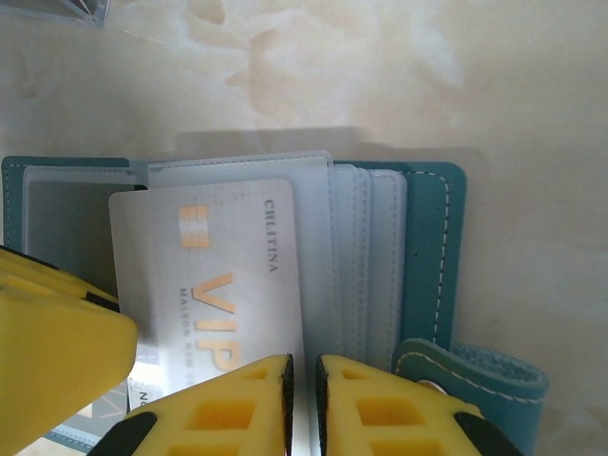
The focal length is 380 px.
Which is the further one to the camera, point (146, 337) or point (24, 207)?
point (24, 207)

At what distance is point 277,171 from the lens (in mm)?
92

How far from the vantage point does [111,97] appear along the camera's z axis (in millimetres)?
127

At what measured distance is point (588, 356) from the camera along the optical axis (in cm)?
7.9

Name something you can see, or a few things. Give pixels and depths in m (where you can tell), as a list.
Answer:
- silvery credit card (214, 275): 0.097 m
- clear sleeve (366, 256)

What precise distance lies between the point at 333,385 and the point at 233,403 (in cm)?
2.0

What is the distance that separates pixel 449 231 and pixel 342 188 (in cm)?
2.6

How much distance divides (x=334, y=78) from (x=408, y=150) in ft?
0.089

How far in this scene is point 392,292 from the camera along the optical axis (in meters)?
0.086

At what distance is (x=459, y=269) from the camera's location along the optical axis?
8.5 cm

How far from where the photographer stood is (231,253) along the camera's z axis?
0.311 ft

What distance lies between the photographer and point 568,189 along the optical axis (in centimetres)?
7.9

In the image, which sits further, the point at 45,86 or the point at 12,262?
the point at 45,86

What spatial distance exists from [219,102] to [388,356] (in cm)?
8.5

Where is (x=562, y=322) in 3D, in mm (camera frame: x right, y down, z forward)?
(56, 20, 80)

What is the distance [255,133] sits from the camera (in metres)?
0.107

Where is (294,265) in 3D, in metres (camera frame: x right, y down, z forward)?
(-0.002, 0.008, 0.091)

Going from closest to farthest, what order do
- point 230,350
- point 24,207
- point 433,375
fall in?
point 433,375 < point 230,350 < point 24,207
